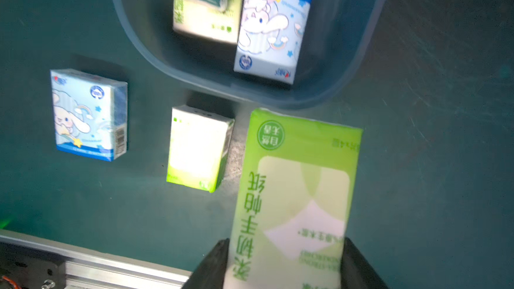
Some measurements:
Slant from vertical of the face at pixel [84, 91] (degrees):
90°
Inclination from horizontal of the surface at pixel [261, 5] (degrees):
3°
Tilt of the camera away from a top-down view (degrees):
18°
